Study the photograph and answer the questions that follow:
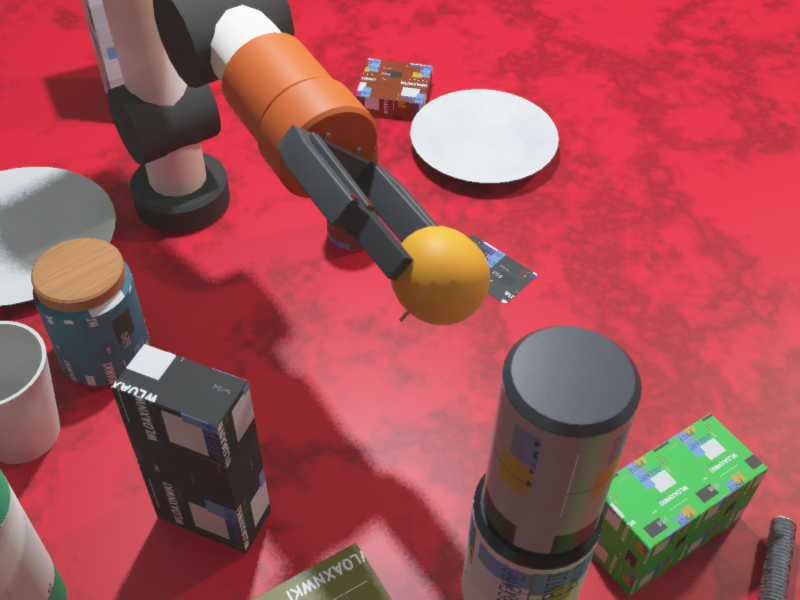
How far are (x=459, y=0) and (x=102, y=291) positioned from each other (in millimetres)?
734

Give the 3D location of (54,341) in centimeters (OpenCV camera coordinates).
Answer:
(-29.9, 3.6, 82.2)

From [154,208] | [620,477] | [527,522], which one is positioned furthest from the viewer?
[154,208]

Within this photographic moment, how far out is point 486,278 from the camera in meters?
0.576

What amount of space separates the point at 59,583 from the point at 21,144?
570 mm

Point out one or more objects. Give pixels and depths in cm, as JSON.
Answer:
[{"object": "jar", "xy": [89, 309], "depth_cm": 78.9}, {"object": "box", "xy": [195, 445], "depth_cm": 65.2}]

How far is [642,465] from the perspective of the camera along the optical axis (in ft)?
2.370

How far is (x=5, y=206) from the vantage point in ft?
3.312

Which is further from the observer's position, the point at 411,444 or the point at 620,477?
the point at 411,444

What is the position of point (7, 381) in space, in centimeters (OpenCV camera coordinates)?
(-33.9, 7.0, 82.0)

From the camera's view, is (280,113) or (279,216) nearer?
(280,113)

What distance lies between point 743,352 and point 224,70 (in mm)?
542

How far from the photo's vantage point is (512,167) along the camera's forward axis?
1.064m

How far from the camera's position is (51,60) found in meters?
1.196

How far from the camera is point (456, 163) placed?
1.068 meters

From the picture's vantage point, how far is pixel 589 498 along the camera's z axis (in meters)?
0.477

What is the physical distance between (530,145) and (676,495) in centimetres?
50.1

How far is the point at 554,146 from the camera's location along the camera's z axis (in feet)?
3.483
